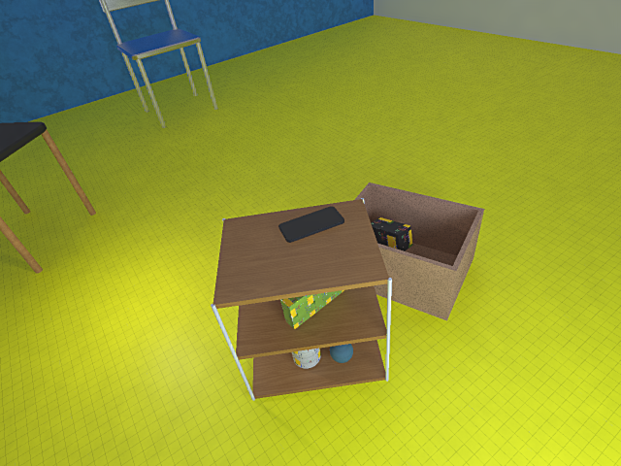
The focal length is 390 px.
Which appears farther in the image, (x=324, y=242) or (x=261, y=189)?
(x=261, y=189)

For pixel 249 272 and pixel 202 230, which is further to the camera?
pixel 202 230

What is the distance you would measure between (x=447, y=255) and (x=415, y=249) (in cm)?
11.3

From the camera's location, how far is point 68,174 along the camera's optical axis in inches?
67.21

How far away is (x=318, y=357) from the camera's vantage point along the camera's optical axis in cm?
110.0

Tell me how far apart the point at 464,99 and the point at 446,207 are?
1.392 m

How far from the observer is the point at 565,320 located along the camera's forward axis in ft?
3.738

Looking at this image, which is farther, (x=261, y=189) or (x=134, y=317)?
(x=261, y=189)

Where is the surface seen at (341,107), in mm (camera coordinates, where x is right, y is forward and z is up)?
(196, 2481, 805)

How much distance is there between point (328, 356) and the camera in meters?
1.123

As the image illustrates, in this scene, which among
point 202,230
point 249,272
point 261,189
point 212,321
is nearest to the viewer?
point 249,272

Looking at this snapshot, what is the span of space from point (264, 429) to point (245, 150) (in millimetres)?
1544

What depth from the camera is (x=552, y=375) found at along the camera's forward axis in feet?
3.353

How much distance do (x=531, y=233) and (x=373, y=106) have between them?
1353 millimetres

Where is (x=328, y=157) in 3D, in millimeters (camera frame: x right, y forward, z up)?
(93, 2014, 391)

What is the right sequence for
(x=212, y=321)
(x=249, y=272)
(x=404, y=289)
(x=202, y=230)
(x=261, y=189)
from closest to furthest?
(x=249, y=272), (x=404, y=289), (x=212, y=321), (x=202, y=230), (x=261, y=189)

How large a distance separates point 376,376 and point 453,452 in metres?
0.249

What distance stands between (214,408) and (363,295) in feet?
1.673

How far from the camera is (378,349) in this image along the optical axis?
1.122 metres

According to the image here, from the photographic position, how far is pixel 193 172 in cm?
205.9

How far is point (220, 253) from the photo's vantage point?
36.26 inches

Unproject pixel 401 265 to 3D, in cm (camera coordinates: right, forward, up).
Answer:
(26.8, 114.4, -9.6)

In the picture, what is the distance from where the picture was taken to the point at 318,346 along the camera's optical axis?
0.932m
